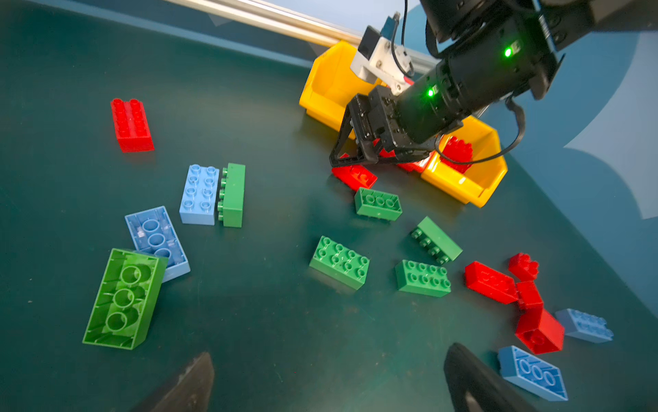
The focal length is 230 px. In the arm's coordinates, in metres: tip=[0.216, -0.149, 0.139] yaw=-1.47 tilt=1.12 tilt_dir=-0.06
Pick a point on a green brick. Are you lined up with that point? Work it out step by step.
Green brick: pixel (122, 312)
Going straight down, the gripper lands at: (271, 386)
Error right in the image ≈ -0.117 m
Error up in the image ≈ 0.039 m
Image right, in the arm's axes = (cos(yaw), sin(yaw)) = (cos(-1.47), sin(-1.47)) = (0.101, -0.995)
Image up, in the arm's axes = (-sin(yaw), cos(yaw)) = (0.995, 0.101)
Move = error right × image right + error up × image up = -0.117 × (0.101, -0.995) + 0.039 × (0.995, 0.101) = (0.027, 0.120) m
New position = tip + move = (0.216, -0.149) + (0.027, 0.120) = (0.243, -0.029) m
Distance to move = √(0.027² + 0.120²) = 0.123 m
Lined up (within 0.02 m)? 0.123 ≥ 0.02, so no
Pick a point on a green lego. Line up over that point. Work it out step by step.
Green lego: pixel (375, 203)
Going straight down, the gripper lands at: (271, 386)
Error right in the image ≈ 0.118 m
Error up in the image ≈ 0.201 m
Image right, in the arm's axes = (cos(yaw), sin(yaw)) = (cos(-1.47), sin(-1.47)) = (0.101, -0.995)
Image up, in the arm's axes = (-sin(yaw), cos(yaw)) = (0.995, 0.101)
Move = error right × image right + error up × image up = 0.118 × (0.101, -0.995) + 0.201 × (0.995, 0.101) = (0.212, -0.097) m
New position = tip + move = (0.216, -0.149) + (0.212, -0.097) = (0.428, -0.246) m
Distance to move = √(0.212² + (-0.097)²) = 0.233 m
Lined up before moving (within 0.02 m)? 0.233 ≥ 0.02, so no
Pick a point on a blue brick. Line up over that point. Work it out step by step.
Blue brick: pixel (149, 224)
Going straight down, the gripper lands at: (271, 386)
Error right in the image ≈ -0.128 m
Error up in the image ≈ 0.113 m
Image right, in the arm's axes = (cos(yaw), sin(yaw)) = (cos(-1.47), sin(-1.47)) = (0.101, -0.995)
Image up, in the arm's axes = (-sin(yaw), cos(yaw)) = (0.995, 0.101)
Move = error right × image right + error up × image up = -0.128 × (0.101, -0.995) + 0.113 × (0.995, 0.101) = (0.100, 0.139) m
New position = tip + move = (0.216, -0.149) + (0.100, 0.139) = (0.316, -0.010) m
Distance to move = √(0.100² + 0.139²) = 0.171 m
Lined up before moving (within 0.02 m)? 0.171 ≥ 0.02, so no
